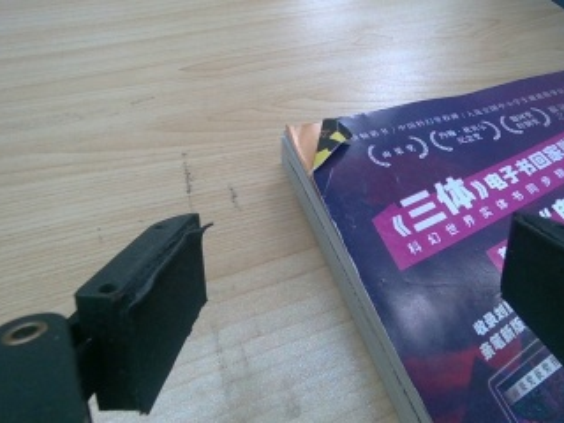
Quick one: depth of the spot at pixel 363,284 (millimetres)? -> Its depth is about 132 mm.
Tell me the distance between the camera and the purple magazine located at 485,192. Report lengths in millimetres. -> Somewhere near 159 mm.
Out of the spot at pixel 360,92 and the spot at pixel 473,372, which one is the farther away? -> Farther: the spot at pixel 360,92
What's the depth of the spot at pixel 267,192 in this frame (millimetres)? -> Its depth is about 195 mm.
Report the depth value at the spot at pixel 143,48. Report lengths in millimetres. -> Its depth is about 278 mm.
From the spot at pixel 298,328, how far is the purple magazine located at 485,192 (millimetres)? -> 98 mm
